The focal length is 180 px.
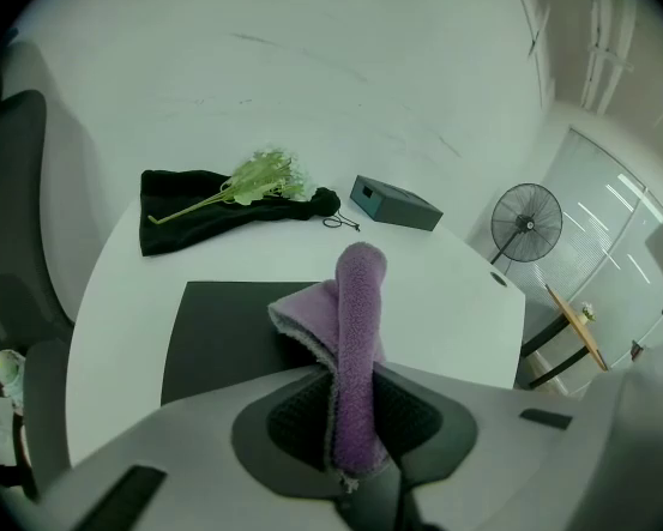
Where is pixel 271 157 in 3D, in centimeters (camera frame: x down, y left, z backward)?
(-19.2, 10.8, -29.3)

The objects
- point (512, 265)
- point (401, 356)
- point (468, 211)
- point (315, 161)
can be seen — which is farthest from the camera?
point (512, 265)

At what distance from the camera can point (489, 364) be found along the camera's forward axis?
0.165 m

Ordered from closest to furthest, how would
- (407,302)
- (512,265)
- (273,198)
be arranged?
(407,302) < (273,198) < (512,265)

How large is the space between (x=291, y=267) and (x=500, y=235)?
228.3cm

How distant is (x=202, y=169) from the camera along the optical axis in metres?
0.319

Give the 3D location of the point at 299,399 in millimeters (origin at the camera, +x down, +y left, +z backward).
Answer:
(61, 16, -70)

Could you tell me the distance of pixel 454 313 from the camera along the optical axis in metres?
0.229

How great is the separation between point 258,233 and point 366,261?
0.192 metres

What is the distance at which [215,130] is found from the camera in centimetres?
28.5

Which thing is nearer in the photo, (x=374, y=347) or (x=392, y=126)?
(x=374, y=347)

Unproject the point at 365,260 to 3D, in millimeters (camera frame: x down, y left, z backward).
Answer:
(-3, -20, -109)

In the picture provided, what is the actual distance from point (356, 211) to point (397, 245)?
0.467ft

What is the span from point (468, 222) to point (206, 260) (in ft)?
5.832

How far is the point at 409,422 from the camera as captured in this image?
0.192ft

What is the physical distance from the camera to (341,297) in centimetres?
10.8

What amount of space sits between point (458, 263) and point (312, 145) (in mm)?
470

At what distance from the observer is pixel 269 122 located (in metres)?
0.329

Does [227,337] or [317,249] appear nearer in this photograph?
[227,337]

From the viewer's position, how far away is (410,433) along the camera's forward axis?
56 mm

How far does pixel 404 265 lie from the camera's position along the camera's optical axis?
0.957 ft

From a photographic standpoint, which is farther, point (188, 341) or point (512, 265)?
point (512, 265)

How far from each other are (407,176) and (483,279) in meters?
0.477
